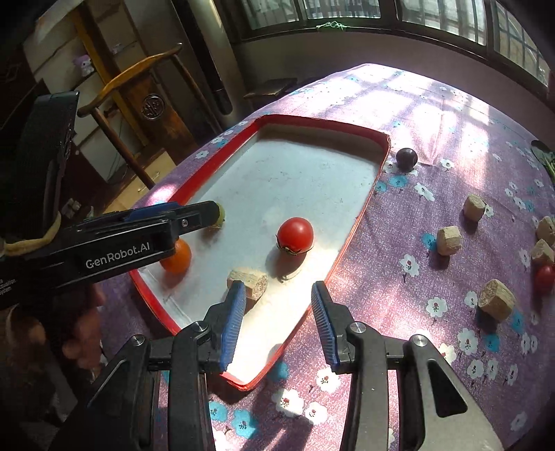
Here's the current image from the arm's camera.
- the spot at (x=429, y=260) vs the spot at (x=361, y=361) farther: the spot at (x=429, y=260)
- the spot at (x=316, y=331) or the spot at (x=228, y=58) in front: the spot at (x=316, y=331)
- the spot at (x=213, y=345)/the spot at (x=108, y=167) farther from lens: the spot at (x=108, y=167)
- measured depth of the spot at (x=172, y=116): 64.2 centimetres
